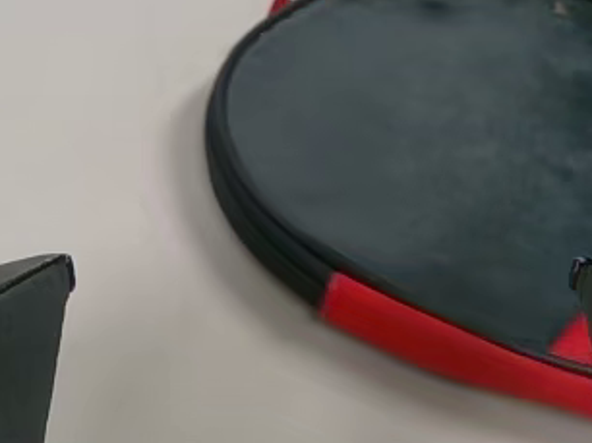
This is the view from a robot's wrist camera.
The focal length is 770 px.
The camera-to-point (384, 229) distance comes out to 9 in.
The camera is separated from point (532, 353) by 7 in.
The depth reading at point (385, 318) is 8 in.
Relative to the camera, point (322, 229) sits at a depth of 8 in.
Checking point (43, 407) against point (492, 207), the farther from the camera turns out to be point (492, 207).
